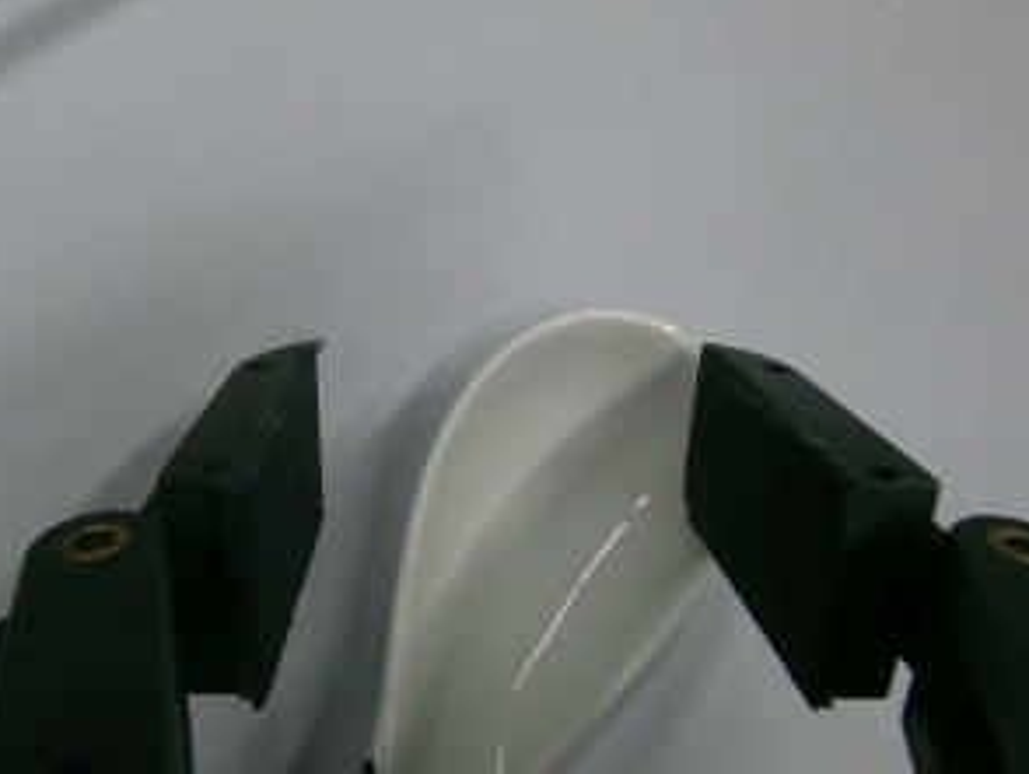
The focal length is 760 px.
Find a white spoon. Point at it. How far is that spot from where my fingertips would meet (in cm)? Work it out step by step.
Where the fingertips would meet: pixel (505, 404), depth ≈ 11.4 cm
White spoon: pixel (540, 548), depth ≈ 9.9 cm
Ahead = object depth − fingertip depth = 9.9 − 11.4 = -1.5 cm
Right of the fingertips ≈ 0.3 cm
Down from the fingertips ≈ 1.8 cm
Distance = √(ahead² + right² + down²) = √((-1.5)² + 0.3² + 1.8²) = 2.4 cm
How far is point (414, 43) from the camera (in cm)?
15.4
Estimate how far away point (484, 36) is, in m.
0.158
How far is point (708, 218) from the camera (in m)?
0.148
